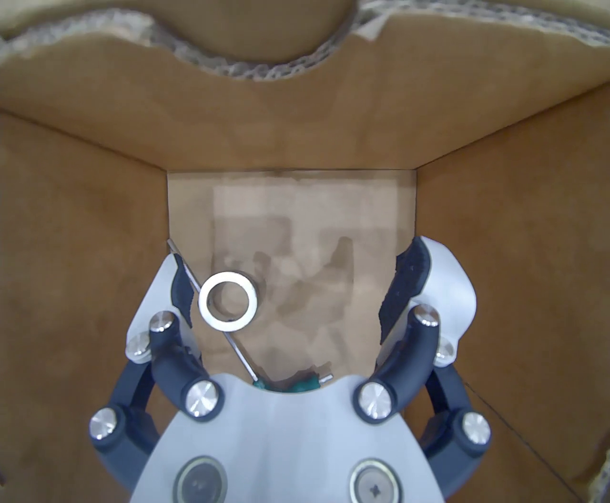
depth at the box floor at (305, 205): 7.8 inches
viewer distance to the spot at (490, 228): 4.6 inches
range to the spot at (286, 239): 7.9 inches
